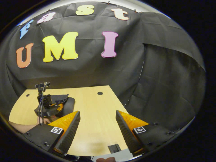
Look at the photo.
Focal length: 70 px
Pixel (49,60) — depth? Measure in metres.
Maybe 0.462 metres.
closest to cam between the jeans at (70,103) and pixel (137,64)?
Going with the jeans at (70,103).
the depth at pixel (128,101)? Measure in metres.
1.063 metres from the camera.
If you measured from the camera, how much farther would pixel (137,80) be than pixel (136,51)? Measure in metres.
About 0.177 metres.
